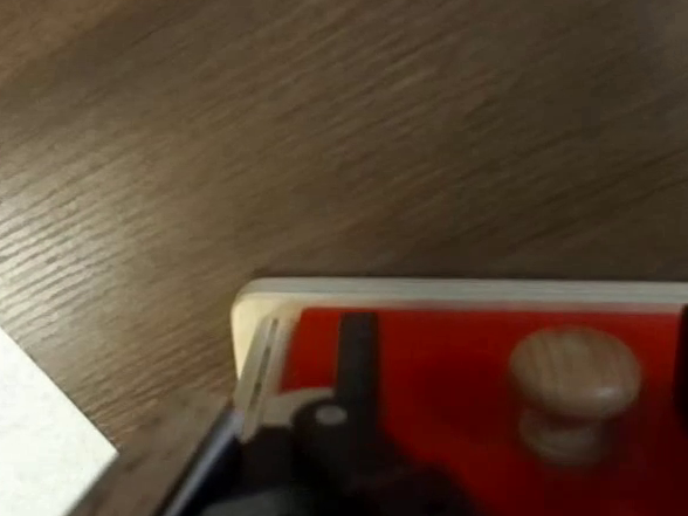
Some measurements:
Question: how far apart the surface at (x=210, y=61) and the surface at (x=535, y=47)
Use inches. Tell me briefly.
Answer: Somewhere around 2.8 in.

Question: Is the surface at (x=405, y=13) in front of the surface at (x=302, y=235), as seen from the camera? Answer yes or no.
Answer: yes

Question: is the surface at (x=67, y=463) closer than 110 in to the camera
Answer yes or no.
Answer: yes

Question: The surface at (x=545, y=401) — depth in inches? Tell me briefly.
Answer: 5.9 in from the camera.

